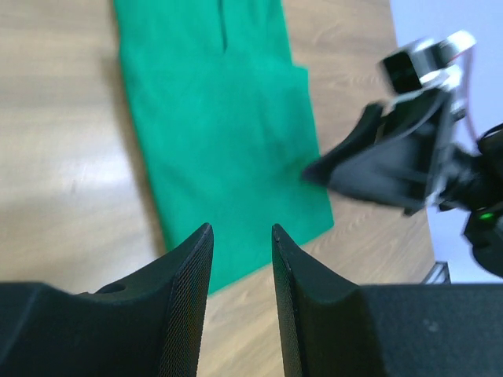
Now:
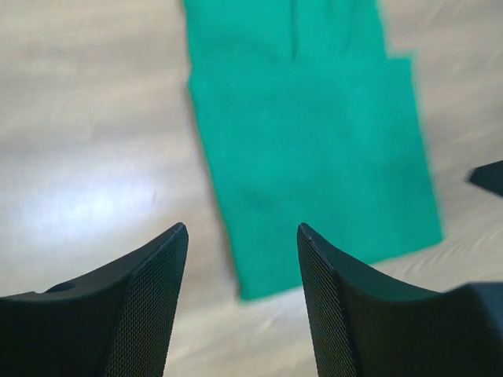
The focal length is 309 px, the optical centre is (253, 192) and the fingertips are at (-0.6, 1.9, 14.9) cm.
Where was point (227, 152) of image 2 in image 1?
[163, 136]
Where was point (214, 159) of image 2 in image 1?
[149, 142]
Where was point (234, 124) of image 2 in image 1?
[171, 107]
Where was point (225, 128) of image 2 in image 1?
[161, 110]
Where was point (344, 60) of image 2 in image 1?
[264, 60]
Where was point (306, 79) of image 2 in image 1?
[235, 72]
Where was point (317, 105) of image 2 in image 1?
[244, 98]
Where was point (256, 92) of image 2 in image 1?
[191, 77]
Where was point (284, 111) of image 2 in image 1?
[217, 100]
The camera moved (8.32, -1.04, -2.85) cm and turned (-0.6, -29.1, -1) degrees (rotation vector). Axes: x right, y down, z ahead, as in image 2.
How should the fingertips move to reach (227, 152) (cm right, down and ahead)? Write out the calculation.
Match in image 1: (163, 136)
Lens distortion: small
With the camera's turn undone = (163, 136) rotated by (0.6, 29.1, 1) degrees = (325, 133)
Parallax in x = 325 - 227 = 98 px
Pixels from centre = 325 - 253 = 72 px
Depth = (focal length * move right - pixels from centre * move ahead) / parallax = (309 * 8.32 - 72 * (-2.85)) / 98 = (2570.88 - (-205.2)) / 98 = 2776.08 / 98 = 28.3 cm
Right of the camera = (x - centre x) * depth / focal length = (227 - 253) * 28.3 / 309 = -2.4 cm
Down from the camera = (y - centre y) * depth / focal length = (152 - 192) * 28.3 / 309 = -3.7 cm
Offset = (right, down, depth) - fingertips = (-2.4, -3.7, 28.3) - (-0.6, 1.9, 14.9) = (-1.8, -5.6, 13.4) cm
Between the fingers? no
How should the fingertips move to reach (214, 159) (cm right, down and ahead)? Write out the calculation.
Match in image 1: (149, 142)
Lens distortion: small
With the camera's turn undone = (149, 142) rotated by (0.6, 29.1, 1) degrees = (311, 140)
Parallax in x = 311 - 214 = 97 px
Pixels from centre = 311 - 253 = 58 px
Depth = (focal length * move right - pixels from centre * move ahead) / parallax = (309 * 8.32 - 58 * (-2.85)) / 97 = (2570.88 - (-165.3)) / 97 = 2736.18 / 97 = 28.2 cm
Right of the camera = (x - centre x) * depth / focal length = (214 - 253) * 28.2 / 309 = -3.6 cm
Down from the camera = (y - centre y) * depth / focal length = (159 - 192) * 28.2 / 309 = -3.0 cm
Offset = (right, down, depth) - fingertips = (-3.6, -3.0, 28.2) - (-0.6, 1.9, 14.9) = (-3.0, -4.9, 13.3) cm
Between the fingers? no
